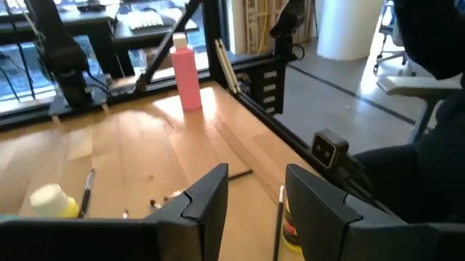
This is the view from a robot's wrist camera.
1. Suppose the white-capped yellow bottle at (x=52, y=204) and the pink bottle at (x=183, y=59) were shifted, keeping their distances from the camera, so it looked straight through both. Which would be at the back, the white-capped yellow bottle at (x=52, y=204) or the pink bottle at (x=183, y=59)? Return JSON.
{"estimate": "the pink bottle"}
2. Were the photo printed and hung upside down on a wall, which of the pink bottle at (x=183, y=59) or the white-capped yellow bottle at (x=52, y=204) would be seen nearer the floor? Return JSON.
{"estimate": "the pink bottle"}
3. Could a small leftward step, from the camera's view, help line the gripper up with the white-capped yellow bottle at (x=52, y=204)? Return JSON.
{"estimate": "yes"}
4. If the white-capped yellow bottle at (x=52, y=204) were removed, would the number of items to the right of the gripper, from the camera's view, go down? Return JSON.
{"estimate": "no"}
